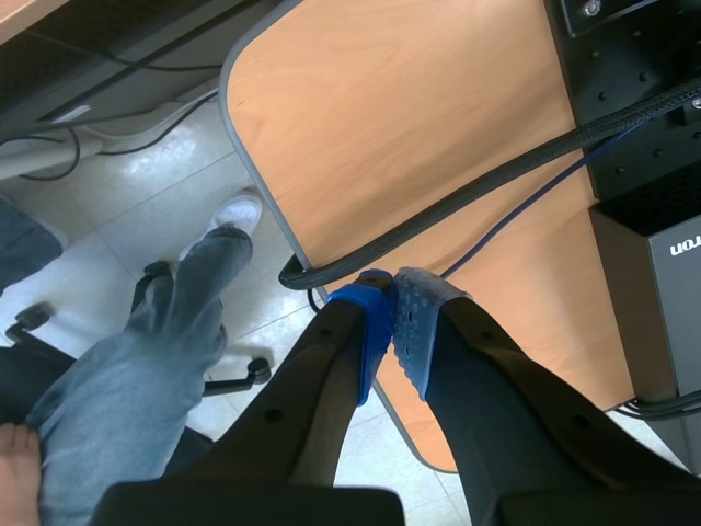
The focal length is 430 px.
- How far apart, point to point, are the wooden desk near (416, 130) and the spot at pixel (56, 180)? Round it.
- 108 centimeters or so.
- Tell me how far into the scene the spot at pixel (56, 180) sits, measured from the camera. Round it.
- About 106 centimeters from the camera.
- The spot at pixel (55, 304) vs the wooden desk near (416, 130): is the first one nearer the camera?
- no
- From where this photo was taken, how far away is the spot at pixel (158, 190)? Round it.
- I'd say 108 centimeters.
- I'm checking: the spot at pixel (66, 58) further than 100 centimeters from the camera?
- no
